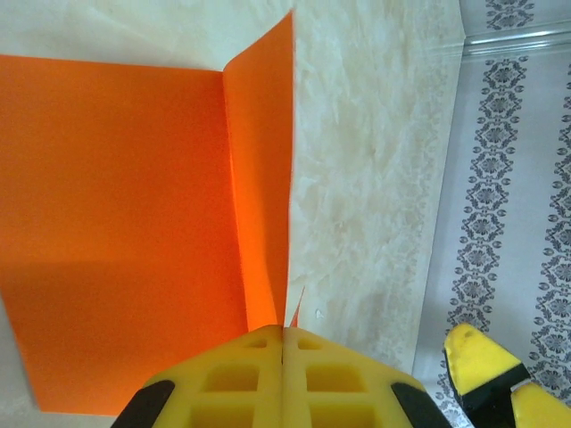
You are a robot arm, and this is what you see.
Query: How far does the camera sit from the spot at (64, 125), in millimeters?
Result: 102 millimeters
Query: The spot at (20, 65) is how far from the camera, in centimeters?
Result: 9.1 centimeters
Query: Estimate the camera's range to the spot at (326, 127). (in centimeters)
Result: 23.9 centimeters
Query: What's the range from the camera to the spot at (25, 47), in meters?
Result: 0.092 meters
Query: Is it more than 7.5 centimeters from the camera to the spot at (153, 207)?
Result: yep
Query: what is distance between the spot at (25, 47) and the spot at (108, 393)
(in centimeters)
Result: 11.2 centimeters
